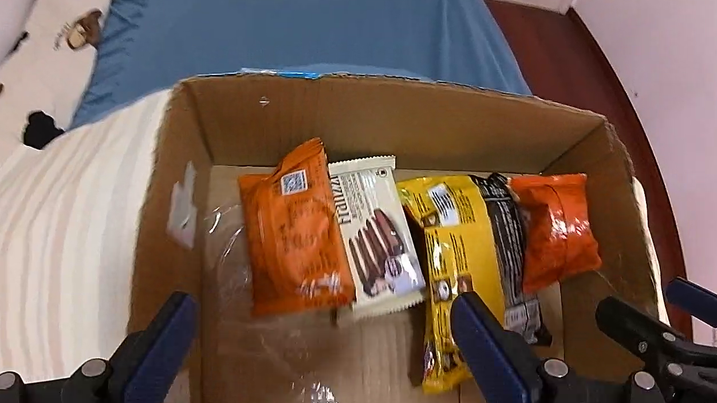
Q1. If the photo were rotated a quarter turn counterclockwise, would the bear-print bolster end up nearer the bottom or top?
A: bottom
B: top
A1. A

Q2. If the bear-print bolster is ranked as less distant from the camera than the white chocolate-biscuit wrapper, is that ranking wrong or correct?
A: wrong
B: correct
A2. A

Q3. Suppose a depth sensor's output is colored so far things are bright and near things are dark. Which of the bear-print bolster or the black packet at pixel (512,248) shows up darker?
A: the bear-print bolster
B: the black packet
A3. B

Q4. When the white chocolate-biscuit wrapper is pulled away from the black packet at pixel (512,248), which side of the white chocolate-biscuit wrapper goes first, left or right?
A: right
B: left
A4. B

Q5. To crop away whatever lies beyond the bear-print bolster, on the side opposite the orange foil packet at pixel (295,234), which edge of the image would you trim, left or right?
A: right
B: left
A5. B

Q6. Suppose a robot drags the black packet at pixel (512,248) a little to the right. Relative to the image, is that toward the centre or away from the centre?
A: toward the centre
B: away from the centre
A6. B

